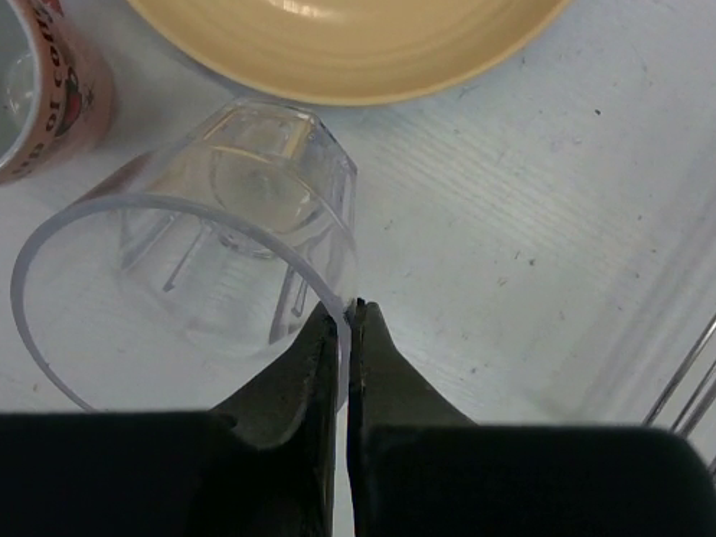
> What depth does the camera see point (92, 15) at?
~0.232 m.
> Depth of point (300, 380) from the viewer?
~0.100 m.
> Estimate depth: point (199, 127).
~0.235 m.
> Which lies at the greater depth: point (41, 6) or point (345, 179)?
Point (345, 179).
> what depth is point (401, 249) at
~0.257 m.
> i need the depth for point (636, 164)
~0.253 m.
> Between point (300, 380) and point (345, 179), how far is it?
~0.153 m.
